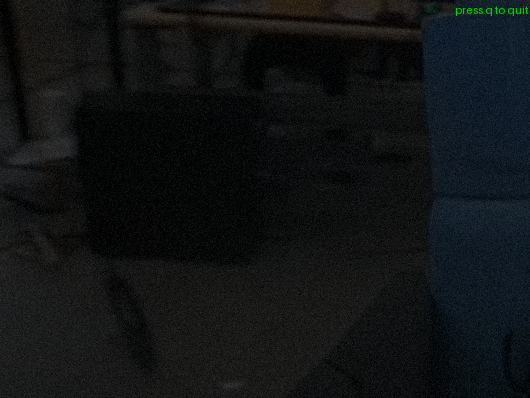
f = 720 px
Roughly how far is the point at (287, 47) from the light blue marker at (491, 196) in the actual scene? The point at (287, 47) and the light blue marker at (491, 196) are 286 centimeters apart.
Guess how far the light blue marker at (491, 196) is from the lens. Relative to the camera, the light blue marker at (491, 196) sits at a depth of 9 centimeters.
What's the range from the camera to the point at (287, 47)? The depth of the point at (287, 47) is 288 centimeters.
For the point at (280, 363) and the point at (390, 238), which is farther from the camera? Between the point at (280, 363) and the point at (390, 238), the object deeper in the scene is the point at (390, 238).
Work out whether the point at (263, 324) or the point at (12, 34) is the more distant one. Of the point at (263, 324) and the point at (12, 34), the more distant from the viewpoint is the point at (12, 34).
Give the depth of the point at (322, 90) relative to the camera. The camera sees the point at (322, 90) at a depth of 295 centimeters.
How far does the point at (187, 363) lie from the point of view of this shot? In camera coordinates, the point at (187, 363) has a depth of 212 centimeters.
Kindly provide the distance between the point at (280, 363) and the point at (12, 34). The segment joining the point at (280, 363) and the point at (12, 34) has a length of 191 centimeters.
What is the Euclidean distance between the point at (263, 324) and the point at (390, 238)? Going straight from the point at (263, 324) to the point at (390, 238) covers 73 centimeters.
